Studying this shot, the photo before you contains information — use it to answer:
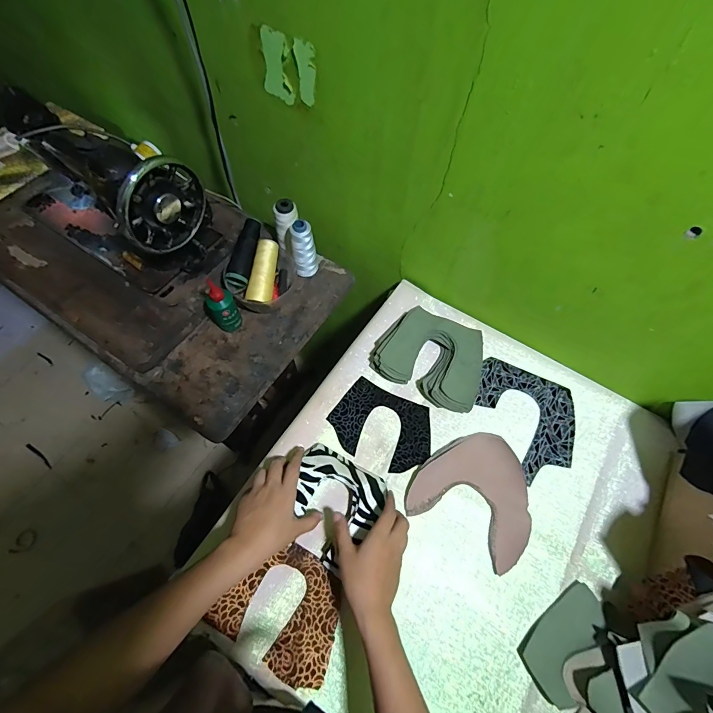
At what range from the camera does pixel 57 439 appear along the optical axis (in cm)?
125.9

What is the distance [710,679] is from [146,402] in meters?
1.445

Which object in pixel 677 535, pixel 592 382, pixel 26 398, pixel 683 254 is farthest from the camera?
pixel 26 398

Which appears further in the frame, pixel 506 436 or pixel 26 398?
pixel 26 398

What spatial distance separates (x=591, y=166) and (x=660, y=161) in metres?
0.057

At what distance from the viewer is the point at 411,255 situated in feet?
2.077

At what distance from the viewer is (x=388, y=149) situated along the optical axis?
51.7 centimetres

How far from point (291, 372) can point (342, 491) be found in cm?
70.0

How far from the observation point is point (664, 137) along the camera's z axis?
331 mm

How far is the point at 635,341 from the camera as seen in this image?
51.3cm

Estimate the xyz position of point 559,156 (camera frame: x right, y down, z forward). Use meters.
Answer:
(0.215, -0.212, 0.392)

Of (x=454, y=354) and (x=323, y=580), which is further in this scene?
(x=454, y=354)

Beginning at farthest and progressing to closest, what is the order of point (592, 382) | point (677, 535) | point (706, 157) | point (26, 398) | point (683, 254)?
point (26, 398) → point (592, 382) → point (677, 535) → point (683, 254) → point (706, 157)

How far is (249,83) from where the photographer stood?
55.1cm

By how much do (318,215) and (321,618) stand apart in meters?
0.645

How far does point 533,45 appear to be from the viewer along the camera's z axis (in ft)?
1.100

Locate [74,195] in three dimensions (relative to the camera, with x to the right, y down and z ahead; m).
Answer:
(-0.547, -0.313, 0.718)

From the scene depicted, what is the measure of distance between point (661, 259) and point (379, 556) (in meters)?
0.464

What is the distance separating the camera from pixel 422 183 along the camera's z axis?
20.43 inches

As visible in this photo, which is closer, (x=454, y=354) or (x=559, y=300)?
(x=559, y=300)

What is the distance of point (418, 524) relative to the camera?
0.516m

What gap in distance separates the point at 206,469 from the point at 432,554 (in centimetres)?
94.8

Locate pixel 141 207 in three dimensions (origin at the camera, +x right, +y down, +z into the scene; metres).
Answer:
(-0.299, -0.206, 0.513)
